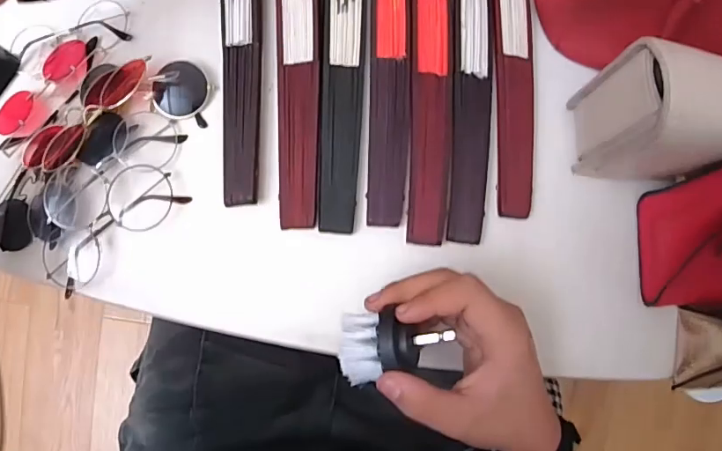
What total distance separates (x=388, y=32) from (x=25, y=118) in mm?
320

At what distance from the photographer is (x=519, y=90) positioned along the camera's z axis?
0.418 m

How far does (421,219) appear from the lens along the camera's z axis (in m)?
0.398

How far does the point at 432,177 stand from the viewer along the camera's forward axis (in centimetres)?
40.3

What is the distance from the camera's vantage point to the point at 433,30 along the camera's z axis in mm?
417

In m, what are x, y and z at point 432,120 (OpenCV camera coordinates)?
(0.057, -0.079, 0.410)

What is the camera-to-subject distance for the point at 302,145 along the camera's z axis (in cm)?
40.7

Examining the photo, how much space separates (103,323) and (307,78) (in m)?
0.924

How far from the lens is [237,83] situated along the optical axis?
412 mm

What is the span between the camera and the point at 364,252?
402 millimetres

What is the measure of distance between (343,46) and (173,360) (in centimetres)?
34.1

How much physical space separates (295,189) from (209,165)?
7.5cm

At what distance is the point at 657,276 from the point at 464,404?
0.641ft

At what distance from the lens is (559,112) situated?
1.395 feet

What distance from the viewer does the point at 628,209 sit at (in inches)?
16.32

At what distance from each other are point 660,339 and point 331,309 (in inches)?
11.06

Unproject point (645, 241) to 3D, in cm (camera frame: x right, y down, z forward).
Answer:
(23.9, 1.3, 40.6)

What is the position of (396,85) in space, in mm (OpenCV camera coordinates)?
(30, -108, 413)
